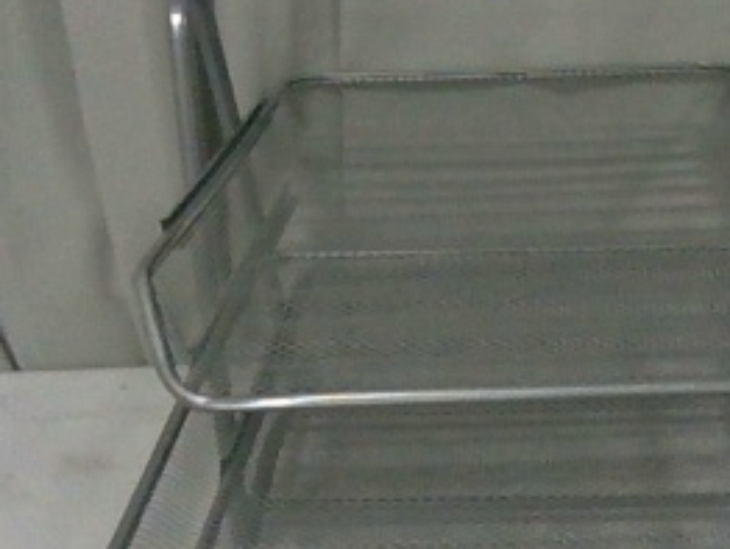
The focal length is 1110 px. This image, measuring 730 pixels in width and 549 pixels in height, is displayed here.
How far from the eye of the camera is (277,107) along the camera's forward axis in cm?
63.9

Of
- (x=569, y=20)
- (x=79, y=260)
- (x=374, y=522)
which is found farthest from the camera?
(x=79, y=260)

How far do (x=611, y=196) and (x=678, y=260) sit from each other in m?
0.059

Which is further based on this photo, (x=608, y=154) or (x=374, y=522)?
(x=608, y=154)

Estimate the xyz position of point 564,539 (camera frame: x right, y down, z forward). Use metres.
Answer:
(0.100, 0.132, 0.540)

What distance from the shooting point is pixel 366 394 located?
378 millimetres

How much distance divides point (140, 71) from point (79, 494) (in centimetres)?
23.8

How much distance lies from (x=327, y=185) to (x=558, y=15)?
16.8 cm

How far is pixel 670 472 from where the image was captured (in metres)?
0.582

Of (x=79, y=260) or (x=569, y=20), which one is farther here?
(x=79, y=260)

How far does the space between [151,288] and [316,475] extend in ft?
0.786

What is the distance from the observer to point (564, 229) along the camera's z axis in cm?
68.6

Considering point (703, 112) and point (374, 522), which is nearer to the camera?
point (374, 522)

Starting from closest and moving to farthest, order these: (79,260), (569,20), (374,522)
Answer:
(374,522), (569,20), (79,260)

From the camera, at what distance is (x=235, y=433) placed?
510 mm

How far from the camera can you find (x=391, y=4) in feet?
2.119

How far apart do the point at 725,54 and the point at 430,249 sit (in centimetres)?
20.8

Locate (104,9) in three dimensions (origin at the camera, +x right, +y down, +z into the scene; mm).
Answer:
(-137, -139, 634)

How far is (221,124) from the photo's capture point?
616 mm

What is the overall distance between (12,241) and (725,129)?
0.438 metres

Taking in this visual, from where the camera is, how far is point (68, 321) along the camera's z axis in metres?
0.745

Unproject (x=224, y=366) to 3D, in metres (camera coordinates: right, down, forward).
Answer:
(-0.056, 0.038, 0.452)

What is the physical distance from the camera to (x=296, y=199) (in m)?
0.672
